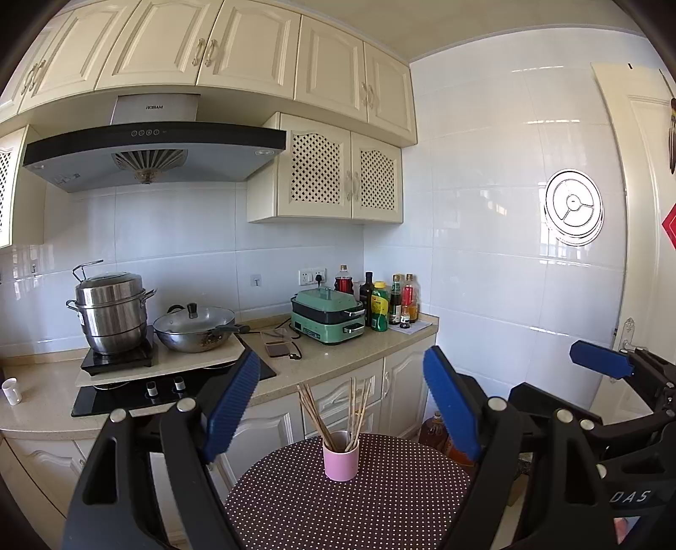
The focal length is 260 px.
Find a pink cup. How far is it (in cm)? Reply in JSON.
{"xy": [341, 466], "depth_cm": 46.7}
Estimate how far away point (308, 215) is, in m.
1.024
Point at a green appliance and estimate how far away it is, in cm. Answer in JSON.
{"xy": [325, 314], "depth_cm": 103.8}
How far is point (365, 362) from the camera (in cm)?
96.8
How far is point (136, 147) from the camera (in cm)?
46.4
